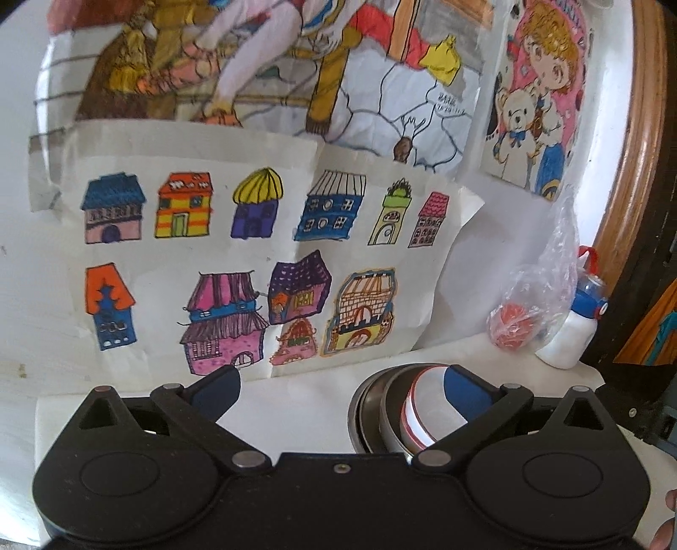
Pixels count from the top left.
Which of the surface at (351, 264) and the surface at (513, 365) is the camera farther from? surface at (513, 365)
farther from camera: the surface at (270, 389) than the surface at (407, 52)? Yes
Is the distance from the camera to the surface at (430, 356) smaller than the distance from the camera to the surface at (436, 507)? No
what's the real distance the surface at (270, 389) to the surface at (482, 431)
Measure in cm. 26.0
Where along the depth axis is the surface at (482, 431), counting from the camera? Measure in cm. 6.9
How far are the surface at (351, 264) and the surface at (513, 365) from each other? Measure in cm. 30.7
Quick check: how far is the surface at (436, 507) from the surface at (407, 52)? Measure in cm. 28.6
